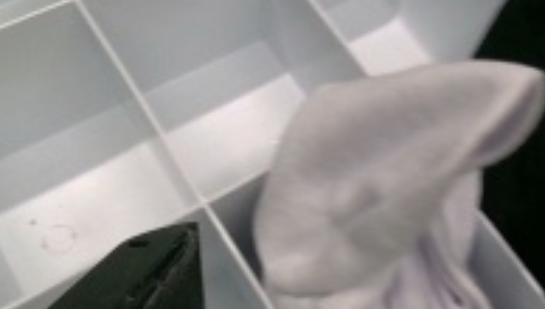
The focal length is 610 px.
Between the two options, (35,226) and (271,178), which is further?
(35,226)

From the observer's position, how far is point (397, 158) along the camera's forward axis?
0.445ft

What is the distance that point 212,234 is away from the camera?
17.1 centimetres

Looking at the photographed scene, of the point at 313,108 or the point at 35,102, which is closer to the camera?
the point at 313,108

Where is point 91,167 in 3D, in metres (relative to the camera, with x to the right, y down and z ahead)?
(-0.064, 0.005, 0.236)

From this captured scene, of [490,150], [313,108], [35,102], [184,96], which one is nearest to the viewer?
[490,150]

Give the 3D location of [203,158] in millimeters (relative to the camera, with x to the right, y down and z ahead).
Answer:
(-24, 2, 236)

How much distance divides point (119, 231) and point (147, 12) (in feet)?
0.24

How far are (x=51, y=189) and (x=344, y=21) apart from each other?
131 millimetres

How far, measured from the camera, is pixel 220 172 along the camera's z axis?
23.2 centimetres

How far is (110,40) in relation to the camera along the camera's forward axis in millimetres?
219

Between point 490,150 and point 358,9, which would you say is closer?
point 490,150

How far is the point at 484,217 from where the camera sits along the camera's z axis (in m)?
0.16

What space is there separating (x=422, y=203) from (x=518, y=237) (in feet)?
0.18

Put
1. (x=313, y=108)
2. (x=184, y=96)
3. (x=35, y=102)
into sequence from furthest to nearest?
1. (x=184, y=96)
2. (x=35, y=102)
3. (x=313, y=108)

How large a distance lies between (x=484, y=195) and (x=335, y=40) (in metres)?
0.07

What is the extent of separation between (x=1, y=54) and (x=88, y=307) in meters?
0.15

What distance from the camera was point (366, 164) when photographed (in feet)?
0.47

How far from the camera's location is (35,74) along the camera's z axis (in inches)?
8.49

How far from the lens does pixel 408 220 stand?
0.12 m

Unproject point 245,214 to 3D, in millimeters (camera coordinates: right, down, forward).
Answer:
(-7, 17, 178)

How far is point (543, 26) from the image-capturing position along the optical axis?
0.541 feet

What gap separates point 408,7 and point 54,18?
133 millimetres
